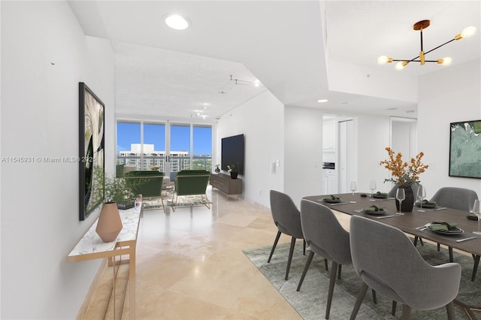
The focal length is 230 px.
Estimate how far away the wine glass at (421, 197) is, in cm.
230.7
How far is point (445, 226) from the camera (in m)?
1.639
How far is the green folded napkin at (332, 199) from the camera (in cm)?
265.4
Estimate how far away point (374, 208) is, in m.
2.191
